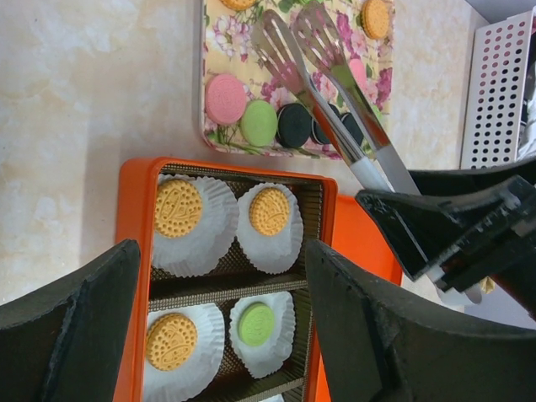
Suppose the arm on whichever side of the frame is closer handles the paper cup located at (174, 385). Is that the left-side arm? -> yes
If you crop this photo from the bottom edge upward, is the paper cup the last of the two to be cut away, compared with the pink cookie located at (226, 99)? -> no
If someone viewed this photo upside down, would the pink cookie look lower than the paper cup to them? -> yes
If this photo were flipped top-to-bottom, on which side would the paper cup appear, left or right? -> left
